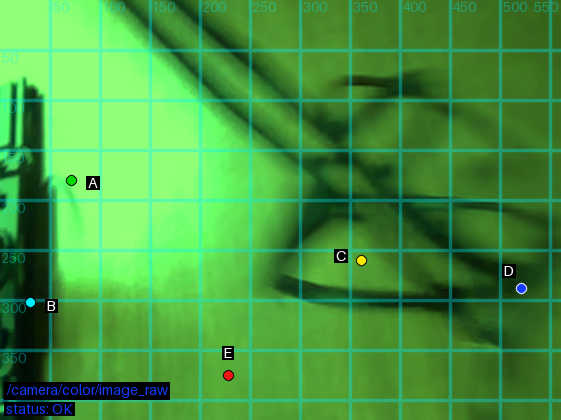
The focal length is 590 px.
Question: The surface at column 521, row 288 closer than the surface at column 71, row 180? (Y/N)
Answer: Y

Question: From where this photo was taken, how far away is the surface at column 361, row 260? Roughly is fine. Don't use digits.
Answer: forty-five centimetres

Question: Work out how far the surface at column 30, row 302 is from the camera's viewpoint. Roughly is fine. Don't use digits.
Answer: fifty-one centimetres

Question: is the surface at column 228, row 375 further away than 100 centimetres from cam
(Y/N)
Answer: N

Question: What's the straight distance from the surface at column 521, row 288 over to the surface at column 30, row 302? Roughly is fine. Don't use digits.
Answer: forty centimetres

